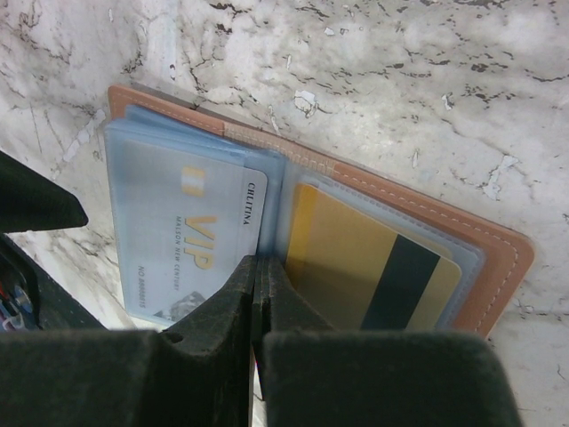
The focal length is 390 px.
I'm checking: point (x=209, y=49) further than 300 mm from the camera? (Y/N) N
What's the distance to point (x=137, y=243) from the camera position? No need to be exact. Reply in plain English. Approximately 161 mm.
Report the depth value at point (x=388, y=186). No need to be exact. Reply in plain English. Around 114 mm.
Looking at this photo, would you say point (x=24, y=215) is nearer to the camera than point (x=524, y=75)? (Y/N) N
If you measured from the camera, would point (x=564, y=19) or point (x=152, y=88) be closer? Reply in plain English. Point (x=564, y=19) is nearer.
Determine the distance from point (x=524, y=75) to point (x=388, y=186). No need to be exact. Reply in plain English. Straight line: 43 mm.
